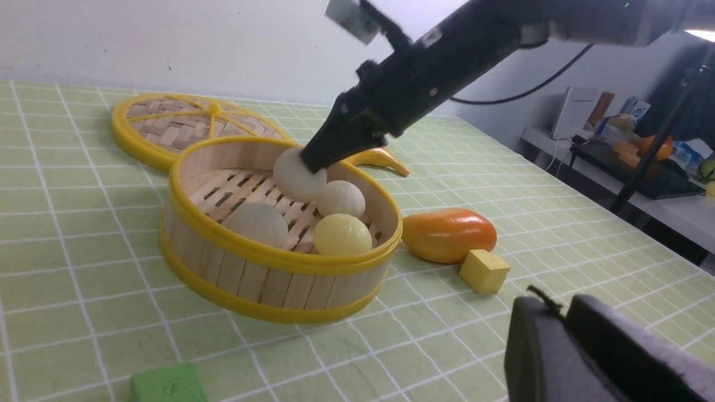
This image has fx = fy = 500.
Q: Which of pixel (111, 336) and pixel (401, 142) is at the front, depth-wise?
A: pixel (111, 336)
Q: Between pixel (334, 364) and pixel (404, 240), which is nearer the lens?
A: pixel (334, 364)
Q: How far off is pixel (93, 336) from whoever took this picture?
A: roughly 13.4in
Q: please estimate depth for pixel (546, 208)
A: roughly 33.4in
